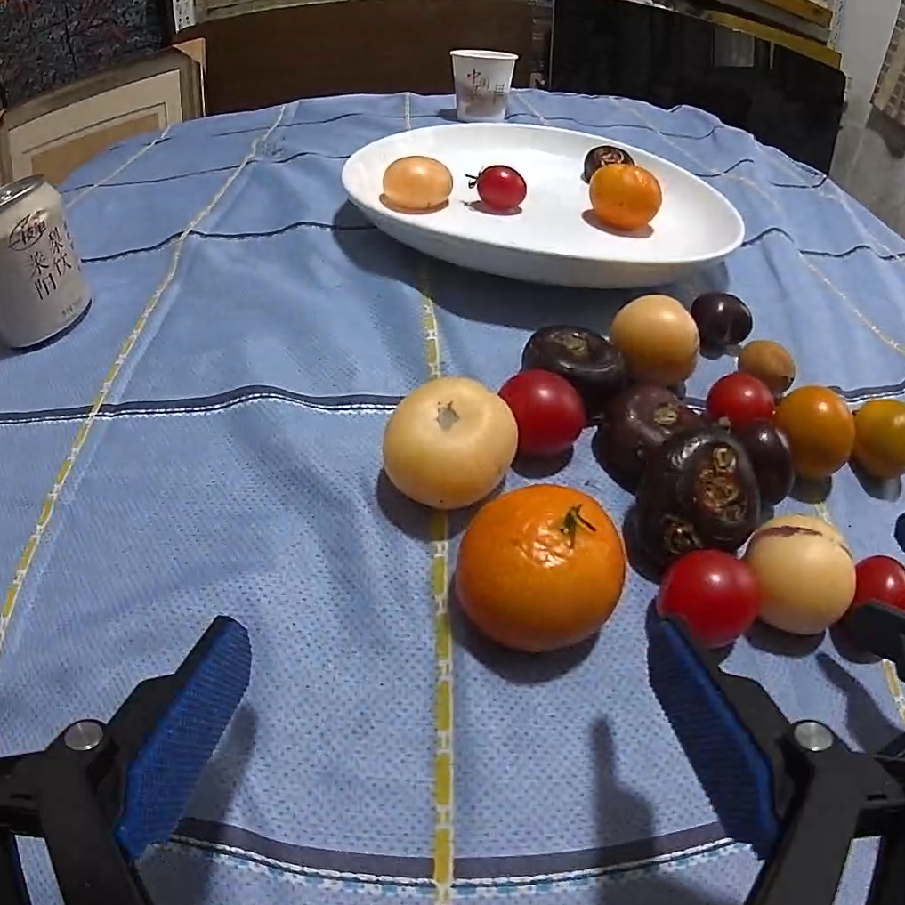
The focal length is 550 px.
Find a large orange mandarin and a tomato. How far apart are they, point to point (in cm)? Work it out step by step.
Large orange mandarin: pixel (542, 552), depth ≈ 13.1 cm
Tomato: pixel (546, 408), depth ≈ 18.4 cm
Difference across the image ≈ 4.3 cm
Depth difference = 18.4 − 13.1 = 5.3 cm
Distance = √(difference across the image² + depth difference²) = √(4.3² + 5.3²) = 6.8 cm
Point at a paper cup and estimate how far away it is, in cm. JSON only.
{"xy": [482, 74], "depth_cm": 46.3}
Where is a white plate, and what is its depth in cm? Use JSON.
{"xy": [552, 222], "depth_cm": 31.6}
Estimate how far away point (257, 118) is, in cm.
54.5
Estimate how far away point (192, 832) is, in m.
0.108
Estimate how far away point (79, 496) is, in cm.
18.0
